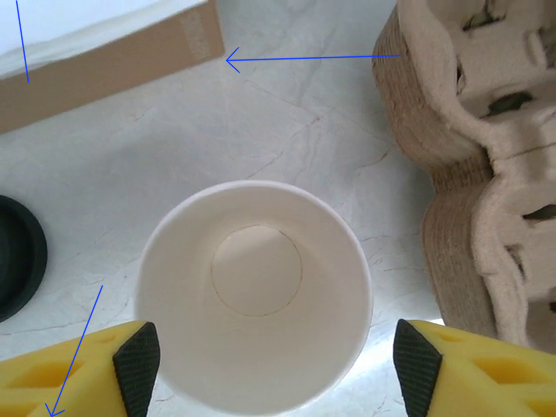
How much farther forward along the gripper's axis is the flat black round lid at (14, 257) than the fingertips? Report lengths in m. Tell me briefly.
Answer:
0.114 m along the approach axis.
